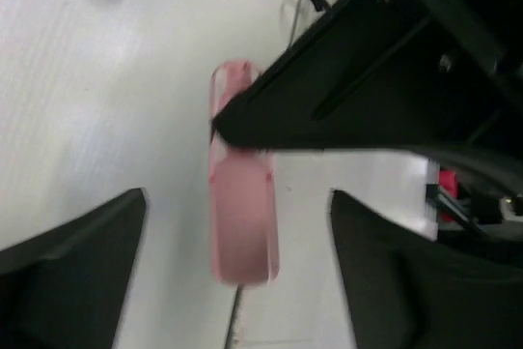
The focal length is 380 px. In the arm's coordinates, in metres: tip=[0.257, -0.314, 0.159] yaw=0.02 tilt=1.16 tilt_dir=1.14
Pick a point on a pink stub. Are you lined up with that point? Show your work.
Pink stub: at (242, 227)
Going straight down, the gripper lands at: (80, 196)
Gap right in the picture ≈ -0.012 m (measured in the arm's xy plane; from this camera angle, the point appears right of the landing spot)
Gap up in the picture ≈ -0.009 m
Picture right, in the arm's axes = (cos(yaw), sin(yaw)) = (cos(0.02), sin(0.02)) = (1.000, 0.020)
Picture up, in the arm's axes = (-sin(yaw), cos(yaw)) = (-0.020, 1.000)
Move = gap right × picture right + gap up × picture up = -0.012 × (1.000, 0.020) + (-0.009) × (-0.020, 1.000) = (-0.012, -0.009) m
Goal = tip + move = (0.257, -0.314) + (-0.012, -0.009) = (0.245, -0.323) m
Length of the move = √((-0.012)² + (-0.009)²) = 0.015 m
Lined up (within 0.02 m)? 0.015 < 0.02, so yes
